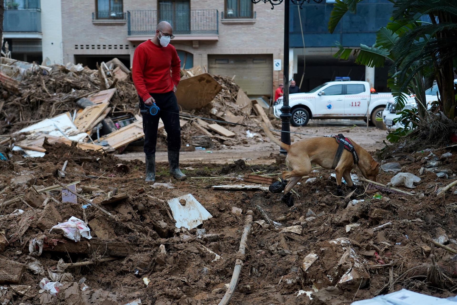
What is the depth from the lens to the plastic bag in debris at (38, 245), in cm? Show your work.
Edges: (41, 235), (38, 256)
True size parallel to the image plane ≈ 20.0 cm
Size in pixels = √((41 − 38)² + (256 − 235)²) = 21 px
Focal length ≈ 440 px
Distance = focal length × true size ÷ size in pixels = 440 × 20.0 ÷ 21 = 419.0 cm
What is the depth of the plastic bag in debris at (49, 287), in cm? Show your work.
Edges: (40, 281), (58, 291)
True size parallel to the image plane ≈ 18.0 cm
Size in pixels = √((58 − 40)² + (291 − 281)²) = 21 px
Distance = focal length × true size ÷ size in pixels = 440 × 18.0 ÷ 21 = 377.1 cm
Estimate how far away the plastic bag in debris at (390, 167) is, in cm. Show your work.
Edges: (380, 167), (401, 167)
True size parallel to the image plane ≈ 36.3 cm
Size in pixels = 401 − 380 = 21 px
Distance = focal length × true size ÷ size in pixels = 440 × 36.3 ÷ 21 = 760.6 cm
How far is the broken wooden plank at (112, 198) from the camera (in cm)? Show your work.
Edges: (101, 204), (127, 194)
True size parallel to the image plane ≈ 32.8 cm
Size in pixels = √((127 − 101)² + (204 − 194)²) = 28 px
Distance = focal length × true size ÷ size in pixels = 440 × 32.8 ÷ 28 = 515.4 cm
